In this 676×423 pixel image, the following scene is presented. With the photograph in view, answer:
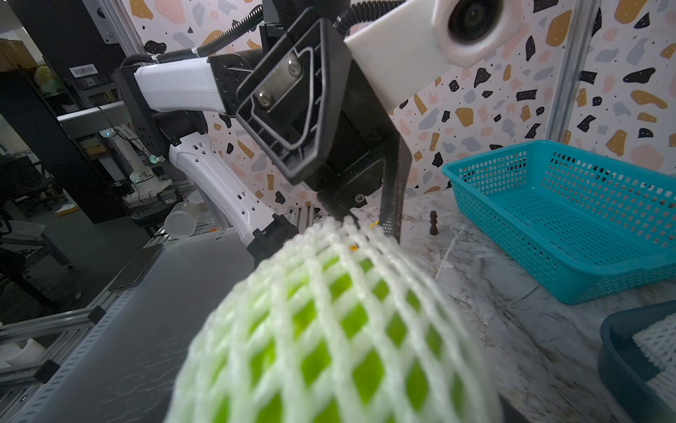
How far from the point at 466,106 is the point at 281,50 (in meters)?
0.677

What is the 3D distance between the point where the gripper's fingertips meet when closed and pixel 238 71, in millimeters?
236

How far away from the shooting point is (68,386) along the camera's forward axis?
42.3cm

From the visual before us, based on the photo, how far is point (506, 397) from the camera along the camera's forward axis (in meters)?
0.283

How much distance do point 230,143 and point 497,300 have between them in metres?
0.701

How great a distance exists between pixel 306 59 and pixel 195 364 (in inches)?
4.69

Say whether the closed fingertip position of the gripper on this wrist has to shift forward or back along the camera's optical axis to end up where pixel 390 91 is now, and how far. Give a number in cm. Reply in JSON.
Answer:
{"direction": "forward", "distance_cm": 4.3}

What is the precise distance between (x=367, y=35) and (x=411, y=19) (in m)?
0.023

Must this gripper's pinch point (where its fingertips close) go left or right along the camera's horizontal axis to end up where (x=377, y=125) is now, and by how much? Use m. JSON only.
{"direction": "right", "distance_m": 0.026}

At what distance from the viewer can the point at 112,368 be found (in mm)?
432

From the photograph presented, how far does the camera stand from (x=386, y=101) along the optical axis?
0.141 metres

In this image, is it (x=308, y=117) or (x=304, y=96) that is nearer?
(x=308, y=117)

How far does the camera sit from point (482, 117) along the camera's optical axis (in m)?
0.660

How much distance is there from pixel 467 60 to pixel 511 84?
68.0 centimetres

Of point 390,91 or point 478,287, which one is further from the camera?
point 478,287

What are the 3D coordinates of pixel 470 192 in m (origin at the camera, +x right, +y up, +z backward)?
(0.264, 0.032, -0.455)

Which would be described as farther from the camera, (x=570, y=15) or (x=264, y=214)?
(x=570, y=15)

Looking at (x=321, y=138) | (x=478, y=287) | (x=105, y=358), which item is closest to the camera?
(x=321, y=138)

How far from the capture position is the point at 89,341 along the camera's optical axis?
0.498 m

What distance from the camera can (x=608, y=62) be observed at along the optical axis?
0.525 meters

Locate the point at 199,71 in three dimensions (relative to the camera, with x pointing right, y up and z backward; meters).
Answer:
(-0.145, 0.140, -0.256)

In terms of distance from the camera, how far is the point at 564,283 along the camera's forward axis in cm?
32.8

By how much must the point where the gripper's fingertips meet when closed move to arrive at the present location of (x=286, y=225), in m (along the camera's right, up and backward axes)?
(-0.086, 0.024, -0.337)

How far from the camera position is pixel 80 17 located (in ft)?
1.873

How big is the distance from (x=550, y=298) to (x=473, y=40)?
41.4cm

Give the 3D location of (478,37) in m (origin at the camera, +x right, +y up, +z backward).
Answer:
(0.073, 0.081, -0.119)

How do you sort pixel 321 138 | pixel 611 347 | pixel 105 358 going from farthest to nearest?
pixel 105 358, pixel 611 347, pixel 321 138
